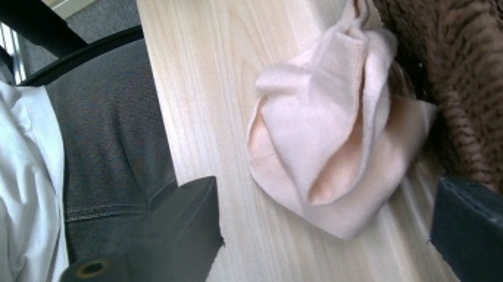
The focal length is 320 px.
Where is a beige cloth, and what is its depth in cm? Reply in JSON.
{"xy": [334, 146], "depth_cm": 14.7}
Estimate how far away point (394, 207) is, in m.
0.187
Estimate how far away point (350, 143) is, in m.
0.148
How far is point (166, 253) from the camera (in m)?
0.066
